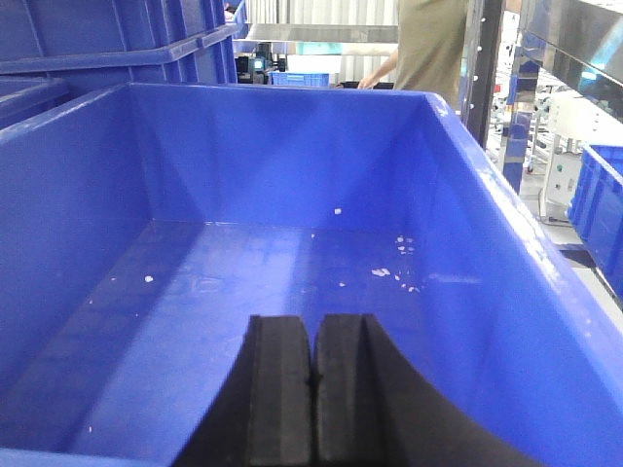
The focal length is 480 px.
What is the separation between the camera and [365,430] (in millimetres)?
79

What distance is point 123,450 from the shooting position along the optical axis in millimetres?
311

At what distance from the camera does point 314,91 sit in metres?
0.519

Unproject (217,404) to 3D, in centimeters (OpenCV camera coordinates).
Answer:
(-1.6, 3.2, 8.3)

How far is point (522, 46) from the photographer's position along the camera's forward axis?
0.816 meters

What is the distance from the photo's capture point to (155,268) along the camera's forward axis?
498mm

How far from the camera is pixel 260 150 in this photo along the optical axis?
548 millimetres

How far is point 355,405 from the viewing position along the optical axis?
84 mm

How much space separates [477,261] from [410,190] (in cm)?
25.5

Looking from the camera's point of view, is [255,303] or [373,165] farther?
[373,165]

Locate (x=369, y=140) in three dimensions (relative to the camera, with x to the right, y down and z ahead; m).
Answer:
(0.064, -0.085, 0.535)

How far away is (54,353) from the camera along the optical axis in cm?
38.6

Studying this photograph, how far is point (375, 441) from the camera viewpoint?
77 mm

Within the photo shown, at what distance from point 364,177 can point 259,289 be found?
0.181 meters

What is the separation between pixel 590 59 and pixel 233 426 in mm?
692

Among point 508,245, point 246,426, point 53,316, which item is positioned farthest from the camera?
point 53,316

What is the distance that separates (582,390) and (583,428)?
0.039ft

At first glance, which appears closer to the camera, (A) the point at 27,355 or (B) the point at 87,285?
(A) the point at 27,355

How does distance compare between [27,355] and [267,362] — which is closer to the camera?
[267,362]

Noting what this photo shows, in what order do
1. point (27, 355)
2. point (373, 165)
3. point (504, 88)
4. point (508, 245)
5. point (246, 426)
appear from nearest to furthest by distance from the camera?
point (246, 426) < point (508, 245) < point (27, 355) < point (373, 165) < point (504, 88)

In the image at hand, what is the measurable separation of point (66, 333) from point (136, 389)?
0.318 ft

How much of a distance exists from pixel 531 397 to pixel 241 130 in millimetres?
416

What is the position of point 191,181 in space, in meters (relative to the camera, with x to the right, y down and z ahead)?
(-0.141, -0.042, 0.570)
